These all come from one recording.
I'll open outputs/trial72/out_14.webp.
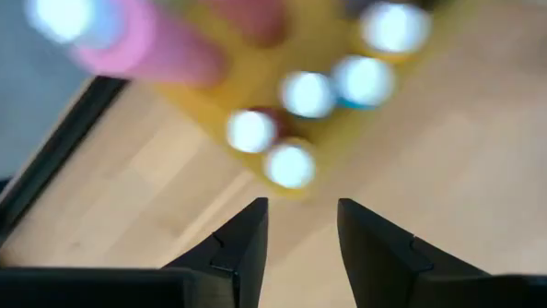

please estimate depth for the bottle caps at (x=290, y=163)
About 18.7cm
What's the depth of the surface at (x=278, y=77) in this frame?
About 28.0cm
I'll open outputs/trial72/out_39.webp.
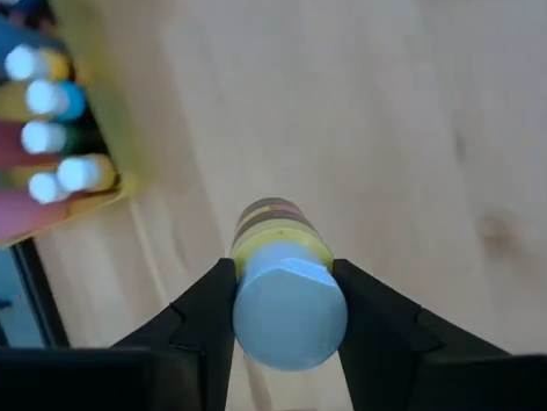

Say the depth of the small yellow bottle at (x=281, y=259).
About 8.9cm
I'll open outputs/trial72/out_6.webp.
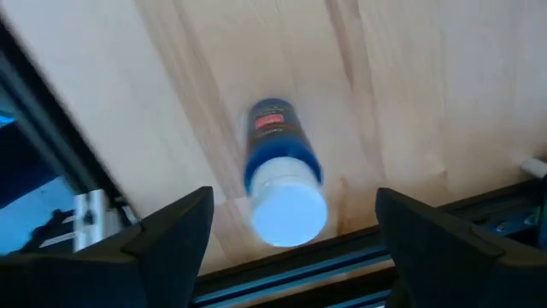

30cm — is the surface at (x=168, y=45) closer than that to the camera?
Yes
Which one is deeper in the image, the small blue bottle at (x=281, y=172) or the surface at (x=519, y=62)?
The surface at (x=519, y=62)
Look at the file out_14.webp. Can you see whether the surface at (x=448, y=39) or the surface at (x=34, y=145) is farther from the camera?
The surface at (x=34, y=145)
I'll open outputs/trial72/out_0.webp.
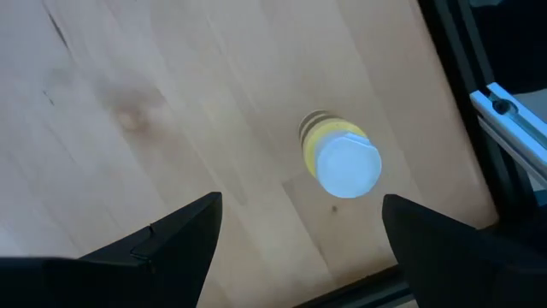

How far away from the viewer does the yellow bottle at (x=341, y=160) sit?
About 11.3cm
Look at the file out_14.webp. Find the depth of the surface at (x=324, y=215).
About 29.3cm
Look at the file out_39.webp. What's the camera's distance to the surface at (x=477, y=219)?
About 34.2cm
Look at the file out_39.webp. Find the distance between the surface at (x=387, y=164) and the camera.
About 35.0cm
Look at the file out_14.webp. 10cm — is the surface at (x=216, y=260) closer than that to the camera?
Yes
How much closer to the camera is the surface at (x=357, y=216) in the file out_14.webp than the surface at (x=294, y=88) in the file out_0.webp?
11.6cm
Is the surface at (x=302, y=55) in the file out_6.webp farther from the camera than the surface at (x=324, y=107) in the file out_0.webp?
No
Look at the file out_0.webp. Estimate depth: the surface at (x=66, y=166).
About 22.3cm
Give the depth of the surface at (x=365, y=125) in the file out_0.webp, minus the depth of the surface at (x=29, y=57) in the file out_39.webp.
-9.0cm
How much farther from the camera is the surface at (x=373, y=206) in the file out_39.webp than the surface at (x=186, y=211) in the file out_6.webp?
27.8cm
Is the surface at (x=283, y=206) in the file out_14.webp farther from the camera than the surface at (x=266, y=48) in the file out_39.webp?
No
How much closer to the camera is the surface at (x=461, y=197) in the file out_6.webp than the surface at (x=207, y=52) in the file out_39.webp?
14.7cm
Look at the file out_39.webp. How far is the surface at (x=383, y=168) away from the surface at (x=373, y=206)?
About 3.5cm
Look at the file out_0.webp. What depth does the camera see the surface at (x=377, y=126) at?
About 20.8cm
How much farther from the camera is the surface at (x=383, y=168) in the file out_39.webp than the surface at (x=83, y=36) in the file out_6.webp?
19.7cm
